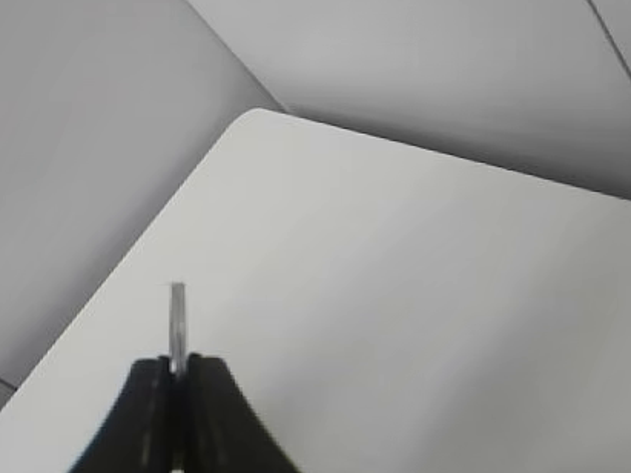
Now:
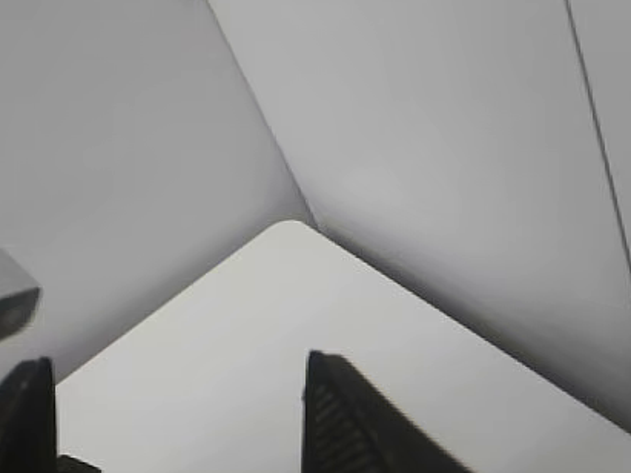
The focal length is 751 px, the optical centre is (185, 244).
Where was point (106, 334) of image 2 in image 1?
[92, 285]
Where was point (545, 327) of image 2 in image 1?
[532, 126]
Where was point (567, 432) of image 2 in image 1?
[576, 231]
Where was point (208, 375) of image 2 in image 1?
[193, 294]
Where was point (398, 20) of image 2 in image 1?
out of view
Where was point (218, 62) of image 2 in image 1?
out of view
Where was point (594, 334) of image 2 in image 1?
[582, 109]
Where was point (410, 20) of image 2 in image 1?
out of view
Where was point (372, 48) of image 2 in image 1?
out of view
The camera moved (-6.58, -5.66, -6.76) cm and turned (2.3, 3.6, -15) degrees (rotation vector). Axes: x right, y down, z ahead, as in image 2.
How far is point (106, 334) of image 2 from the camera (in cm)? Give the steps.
In image 1: (92, 285)
Lens distortion: small
Without the rotation = (92, 285) rotated by (-2.3, -3.6, 15) degrees = (32, 284)
Disparity in x = 32 − 106 = -74 px
Pixels from centre = 32 − 185 = -153 px
Depth = (focal length × move right − pixels from centre × move ahead) / disparity = (751 × (-6.58) − (-153) × (-6.76)) / (-74) = (-4941.58 − 1034.28) / (-74) = -5975.86 / (-74) = 80.8 cm
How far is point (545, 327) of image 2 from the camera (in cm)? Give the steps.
In image 1: (532, 126)
Lens distortion: small
Without the rotation = (532, 126) rotated by (-2.3, -3.6, 15) degrees = (490, 244)
Disparity in y = 244 − 327 = -83 px
Pixels from centre = 244 − 244 = 0 px
Depth = (focal length × move down − pixels from centre × move ahead) / disparity = (751 × (-5.66) − 0 × (-6.76)) / (-83) = (-4250.66 − 0) / (-83) = -4250.66 / (-83) = 51.2 cm
